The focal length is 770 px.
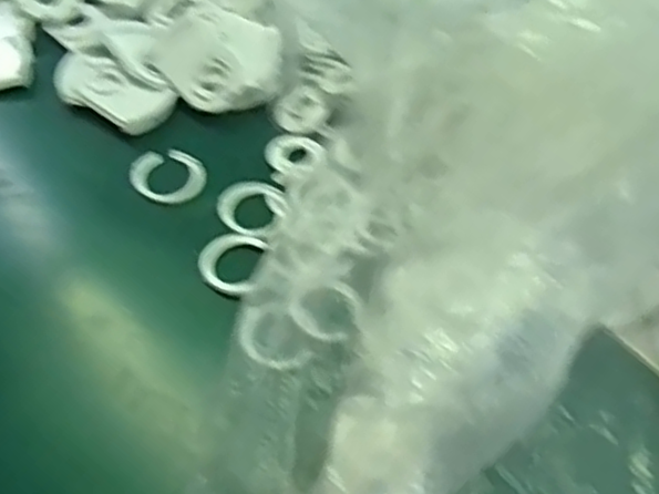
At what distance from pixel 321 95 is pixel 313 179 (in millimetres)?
97

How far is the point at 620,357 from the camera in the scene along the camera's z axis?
20.97 inches

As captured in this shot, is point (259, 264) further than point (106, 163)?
No

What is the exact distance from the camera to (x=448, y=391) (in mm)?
457

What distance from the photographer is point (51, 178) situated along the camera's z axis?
61.6 cm

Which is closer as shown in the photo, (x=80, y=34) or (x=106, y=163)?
(x=106, y=163)

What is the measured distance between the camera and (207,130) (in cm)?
64.8

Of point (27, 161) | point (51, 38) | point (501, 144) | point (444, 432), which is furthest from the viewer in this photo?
point (51, 38)

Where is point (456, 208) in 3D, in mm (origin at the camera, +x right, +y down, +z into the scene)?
(83, -25, 513)

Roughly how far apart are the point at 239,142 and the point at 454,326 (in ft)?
0.86

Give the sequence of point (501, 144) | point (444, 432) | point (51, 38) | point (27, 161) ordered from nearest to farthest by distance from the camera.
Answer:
point (444, 432) → point (501, 144) → point (27, 161) → point (51, 38)

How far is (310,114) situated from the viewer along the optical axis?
0.65 m

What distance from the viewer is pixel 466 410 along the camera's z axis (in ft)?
1.49

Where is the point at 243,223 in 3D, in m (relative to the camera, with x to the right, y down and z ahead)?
(-0.067, -0.018, 0.594)

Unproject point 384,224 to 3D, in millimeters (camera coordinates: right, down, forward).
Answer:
(40, -17, 567)

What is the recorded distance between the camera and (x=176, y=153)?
2.040 feet

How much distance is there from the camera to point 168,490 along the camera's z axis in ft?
1.48

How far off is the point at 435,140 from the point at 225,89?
0.21 metres

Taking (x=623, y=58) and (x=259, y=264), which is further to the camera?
(x=259, y=264)

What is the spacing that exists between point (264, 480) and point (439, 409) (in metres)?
0.11

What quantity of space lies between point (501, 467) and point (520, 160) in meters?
0.19

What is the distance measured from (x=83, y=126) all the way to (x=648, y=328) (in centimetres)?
46.8

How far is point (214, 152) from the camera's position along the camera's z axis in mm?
633
